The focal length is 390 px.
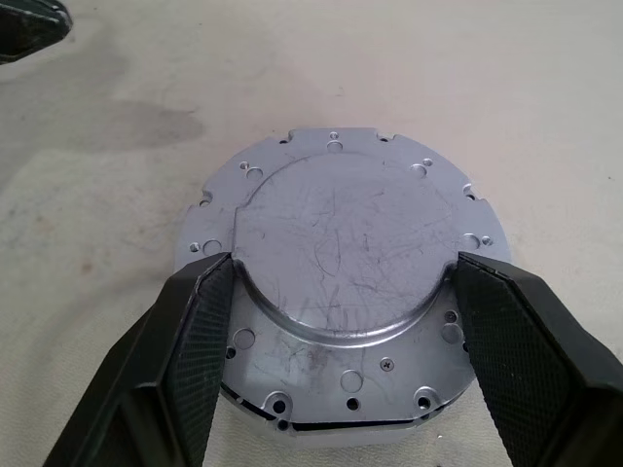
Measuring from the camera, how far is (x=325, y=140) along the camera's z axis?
0.123m

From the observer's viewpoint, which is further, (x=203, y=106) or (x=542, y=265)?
(x=203, y=106)

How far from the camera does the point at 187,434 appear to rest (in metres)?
0.064

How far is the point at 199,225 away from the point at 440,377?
74 millimetres

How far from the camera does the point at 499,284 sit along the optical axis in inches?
3.01

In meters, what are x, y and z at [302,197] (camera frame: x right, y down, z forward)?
(-0.001, -0.010, 0.107)

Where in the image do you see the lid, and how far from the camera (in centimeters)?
(341, 253), 9.7 centimeters

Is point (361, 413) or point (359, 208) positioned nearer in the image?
point (361, 413)

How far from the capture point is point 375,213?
0.341 ft

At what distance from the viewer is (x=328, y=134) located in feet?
0.409

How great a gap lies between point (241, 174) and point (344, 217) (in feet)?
0.118

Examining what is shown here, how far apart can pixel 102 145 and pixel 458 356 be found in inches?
6.39

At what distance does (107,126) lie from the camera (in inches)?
6.89

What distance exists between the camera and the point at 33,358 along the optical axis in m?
0.114

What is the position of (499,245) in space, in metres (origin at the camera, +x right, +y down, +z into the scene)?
(0.053, 0.004, 0.105)

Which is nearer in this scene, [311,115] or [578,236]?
[578,236]

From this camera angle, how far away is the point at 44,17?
12.0 centimetres

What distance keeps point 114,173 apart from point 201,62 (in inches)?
3.30
